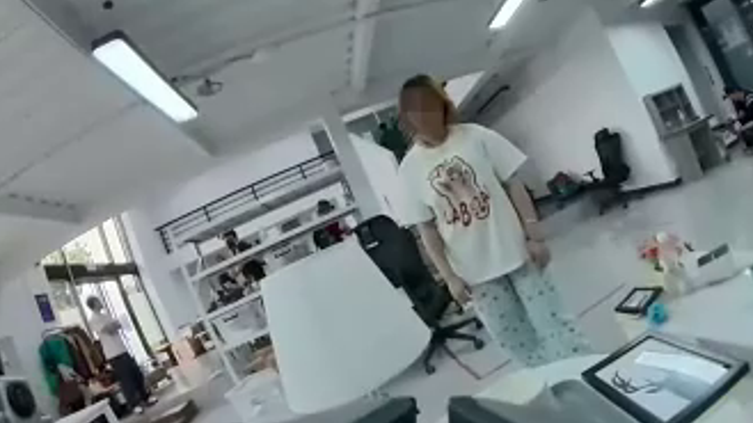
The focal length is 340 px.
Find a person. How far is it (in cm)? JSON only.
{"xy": [468, 218], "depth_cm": 134.6}
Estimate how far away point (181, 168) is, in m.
3.60
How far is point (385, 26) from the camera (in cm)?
309.9
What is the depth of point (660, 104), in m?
4.05
